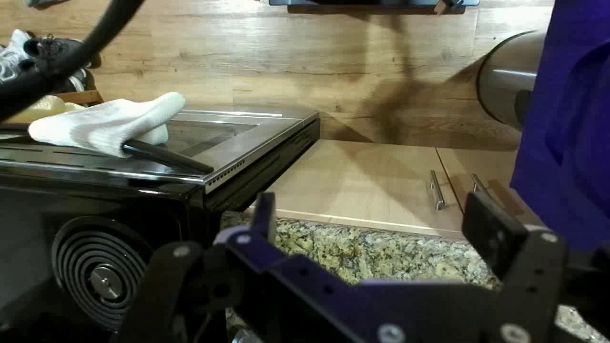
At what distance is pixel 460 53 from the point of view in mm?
1132

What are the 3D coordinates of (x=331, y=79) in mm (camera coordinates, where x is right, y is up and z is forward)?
(89, 335, 1258)

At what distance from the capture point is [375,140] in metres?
1.283

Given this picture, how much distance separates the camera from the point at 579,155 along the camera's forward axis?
399mm

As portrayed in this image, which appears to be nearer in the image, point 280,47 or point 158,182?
point 158,182

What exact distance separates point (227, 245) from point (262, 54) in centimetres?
127.5

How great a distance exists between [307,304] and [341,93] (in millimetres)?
1231

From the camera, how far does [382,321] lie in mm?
72

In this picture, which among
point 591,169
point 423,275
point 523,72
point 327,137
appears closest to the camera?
point 591,169

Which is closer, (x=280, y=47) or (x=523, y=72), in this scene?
(x=523, y=72)

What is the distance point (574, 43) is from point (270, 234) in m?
0.540

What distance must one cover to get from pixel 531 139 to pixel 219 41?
112.1 centimetres

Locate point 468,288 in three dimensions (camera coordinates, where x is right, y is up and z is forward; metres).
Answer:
(0.045, -0.032, 0.097)

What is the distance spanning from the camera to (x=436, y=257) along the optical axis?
0.495 meters

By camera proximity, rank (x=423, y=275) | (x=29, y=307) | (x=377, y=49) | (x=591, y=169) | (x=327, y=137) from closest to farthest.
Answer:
(x=591, y=169) < (x=423, y=275) < (x=29, y=307) < (x=377, y=49) < (x=327, y=137)

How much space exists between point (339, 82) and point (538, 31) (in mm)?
622

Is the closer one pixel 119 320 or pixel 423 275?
pixel 423 275

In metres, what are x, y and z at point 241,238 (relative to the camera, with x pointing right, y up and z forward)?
(-0.021, -0.022, 0.114)

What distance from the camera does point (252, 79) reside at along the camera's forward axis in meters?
1.336

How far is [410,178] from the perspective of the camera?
2.723 feet

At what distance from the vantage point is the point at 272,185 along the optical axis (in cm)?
79.0

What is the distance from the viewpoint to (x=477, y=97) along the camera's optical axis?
3.794 feet

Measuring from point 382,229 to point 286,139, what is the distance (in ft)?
1.520
